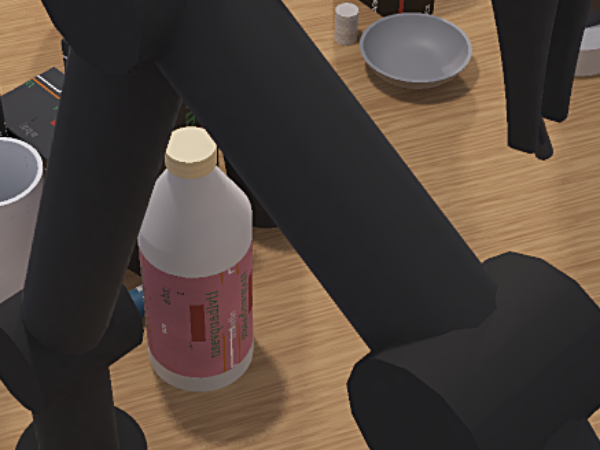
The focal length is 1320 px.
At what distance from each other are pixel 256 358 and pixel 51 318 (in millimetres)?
260

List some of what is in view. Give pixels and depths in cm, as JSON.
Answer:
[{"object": "bottle", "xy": [197, 269], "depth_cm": 77.2}]

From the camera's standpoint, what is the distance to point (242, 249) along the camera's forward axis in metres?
0.78

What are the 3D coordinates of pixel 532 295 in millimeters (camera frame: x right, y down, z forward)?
(74, 22, 428)

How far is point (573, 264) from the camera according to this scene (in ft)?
3.09

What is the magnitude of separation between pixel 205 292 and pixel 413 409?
38.3cm

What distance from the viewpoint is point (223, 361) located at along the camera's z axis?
2.758ft

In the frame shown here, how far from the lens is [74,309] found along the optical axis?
623mm

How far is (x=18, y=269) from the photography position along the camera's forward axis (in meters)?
0.88

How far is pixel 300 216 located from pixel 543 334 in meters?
0.08

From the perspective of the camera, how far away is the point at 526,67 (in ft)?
2.20

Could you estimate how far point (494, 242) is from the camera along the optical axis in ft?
3.13

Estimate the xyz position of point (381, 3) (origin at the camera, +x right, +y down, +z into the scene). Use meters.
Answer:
(0.069, -0.190, 1.128)

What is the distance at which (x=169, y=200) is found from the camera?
75.8 centimetres
